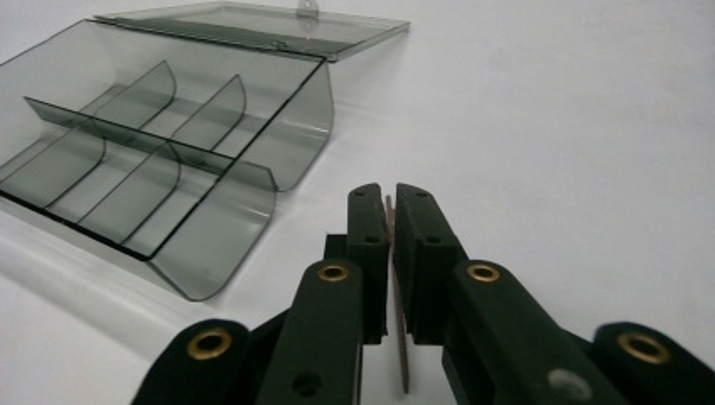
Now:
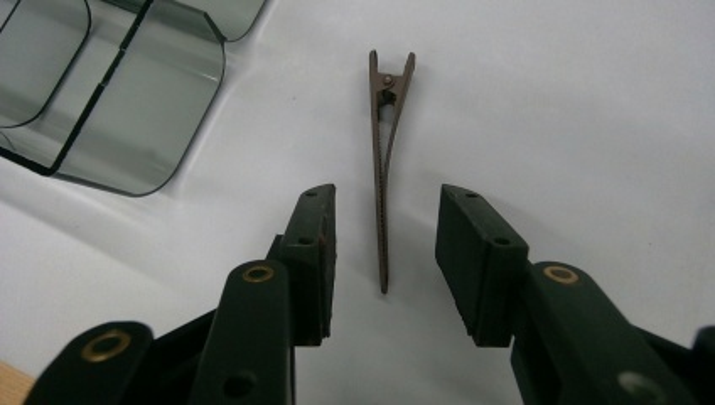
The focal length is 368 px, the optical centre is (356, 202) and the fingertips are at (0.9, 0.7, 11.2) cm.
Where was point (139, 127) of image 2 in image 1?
[200, 252]
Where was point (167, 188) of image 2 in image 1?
[214, 300]
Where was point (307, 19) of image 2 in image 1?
[338, 179]
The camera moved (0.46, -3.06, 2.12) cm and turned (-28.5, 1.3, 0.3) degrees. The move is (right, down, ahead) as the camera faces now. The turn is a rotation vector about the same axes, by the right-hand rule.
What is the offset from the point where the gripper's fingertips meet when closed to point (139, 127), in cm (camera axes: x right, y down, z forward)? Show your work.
In image 1: (200, 252)
Lens distortion: small
Without the rotation = (200, 252) rotated by (28.5, -1.3, -0.3) degrees = (180, 63)
Parallax in y = 63 - 127 = -64 px
Pixels from centre = 63 - 202 = -139 px
Depth = (focal length × move down - pixels from centre × move ahead) / parallax = (368 × (-3.06) - (-139) × 2.12) / (-64) = (-1126.08 - (-294.68)) / (-64) = -831.4 / (-64) = 13.0 cm
Right of the camera = (x - centre x) × depth / focal length = (139 - 356) × 13.0 / 368 = -7.7 cm
Down from the camera = (y - centre y) × depth / focal length = (127 - 202) × 13.0 / 368 = -2.6 cm
From the fingertips = (right, down, depth) - fingertips = (-7.7, -2.6, 13.0) - (0.9, 0.7, 11.2) = (-8.6, -3.3, 1.8) cm
Between the fingers? no
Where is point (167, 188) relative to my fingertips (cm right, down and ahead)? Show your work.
In image 1: (214, 300)
Lens distortion: small
Without the rotation = (214, 300) rotated by (28.5, -1.3, -0.3) degrees = (205, 114)
Parallax in y = 114 - 188 = -74 px
Pixels from centre = 114 - 202 = -88 px
Depth = (focal length × move down - pixels from centre × move ahead) / parallax = (368 × (-3.06) - (-88) × 2.12) / (-74) = (-1126.08 - (-186.56)) / (-74) = -939.52 / (-74) = 12.7 cm
Right of the camera = (x - centre x) × depth / focal length = (167 - 356) × 12.7 / 368 = -6.5 cm
Down from the camera = (y - centre y) × depth / focal length = (188 - 202) × 12.7 / 368 = -0.5 cm
From the fingertips = (right, down, depth) - fingertips = (-6.5, -0.5, 12.7) - (0.9, 0.7, 11.2) = (-7.4, -1.2, 1.5) cm
Between the fingers? no
